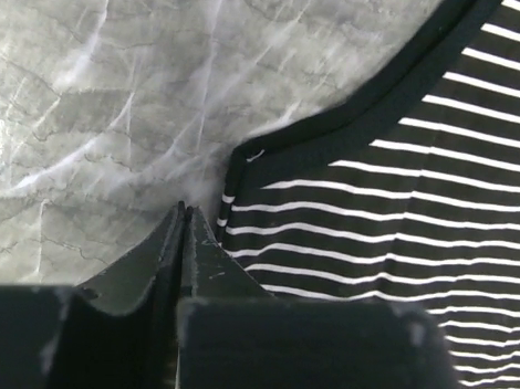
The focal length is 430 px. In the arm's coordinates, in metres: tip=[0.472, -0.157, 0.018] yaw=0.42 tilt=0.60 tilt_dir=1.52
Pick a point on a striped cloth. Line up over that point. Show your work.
Striped cloth: at (439, 217)
Spot straight below the gripper: (183, 211)
Gap right in the picture ≈ 0.111 m
Gap up in the picture ≈ -0.017 m
Picture right, in the arm's axes = (cos(yaw), sin(yaw)) = (cos(0.42), sin(0.42)) = (0.913, 0.408)
Picture up, in the arm's axes = (-sin(yaw), cos(yaw)) = (-0.408, 0.913)
Move = gap right × picture right + gap up × picture up = 0.111 × (0.913, 0.408) + (-0.017) × (-0.408, 0.913) = (0.108, 0.030) m
Target = tip + move = (0.472, -0.157) + (0.108, 0.030) = (0.580, -0.127) m
Distance to move = √(0.108² + 0.030²) = 0.112 m
Lined up already (within 0.02 m)? 0.112 ≥ 0.02, so no
